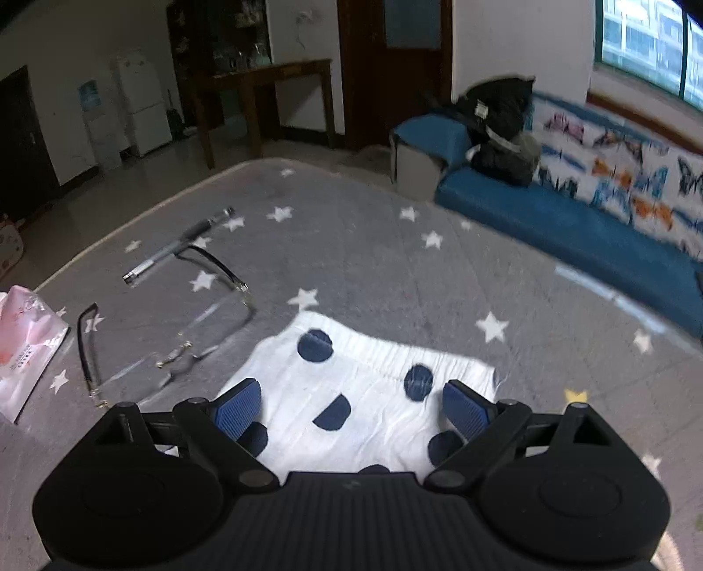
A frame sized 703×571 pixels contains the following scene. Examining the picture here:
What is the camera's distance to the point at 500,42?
4.032 ft

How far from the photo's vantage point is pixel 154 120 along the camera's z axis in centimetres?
329.1

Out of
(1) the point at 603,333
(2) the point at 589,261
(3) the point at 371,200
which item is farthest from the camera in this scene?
(2) the point at 589,261

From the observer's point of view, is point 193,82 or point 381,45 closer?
point 381,45

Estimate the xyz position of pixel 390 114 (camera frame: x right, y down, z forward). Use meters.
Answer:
(0.305, -1.452, 2.193)

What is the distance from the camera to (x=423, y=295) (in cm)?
24.3

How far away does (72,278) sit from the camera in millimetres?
291

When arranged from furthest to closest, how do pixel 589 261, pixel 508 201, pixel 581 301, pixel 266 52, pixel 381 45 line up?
pixel 266 52 > pixel 381 45 > pixel 508 201 > pixel 589 261 > pixel 581 301

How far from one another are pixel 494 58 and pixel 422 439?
79.65 inches

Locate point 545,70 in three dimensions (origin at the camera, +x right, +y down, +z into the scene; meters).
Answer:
(1.053, -1.263, 1.183)

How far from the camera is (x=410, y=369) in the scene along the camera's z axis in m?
0.162

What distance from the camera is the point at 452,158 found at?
106.3cm

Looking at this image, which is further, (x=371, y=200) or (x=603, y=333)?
(x=371, y=200)

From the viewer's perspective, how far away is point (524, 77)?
117.4 cm

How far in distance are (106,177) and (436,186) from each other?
4131 millimetres

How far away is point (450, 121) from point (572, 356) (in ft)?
3.878

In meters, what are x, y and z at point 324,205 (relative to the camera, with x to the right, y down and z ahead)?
(-0.029, -0.108, 0.349)

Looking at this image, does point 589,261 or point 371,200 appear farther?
point 589,261

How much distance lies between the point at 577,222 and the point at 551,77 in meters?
1.002

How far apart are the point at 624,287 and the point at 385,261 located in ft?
3.183

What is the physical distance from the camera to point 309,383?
0.540ft

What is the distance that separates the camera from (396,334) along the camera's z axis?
21.7 cm

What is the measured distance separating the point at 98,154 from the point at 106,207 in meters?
1.760
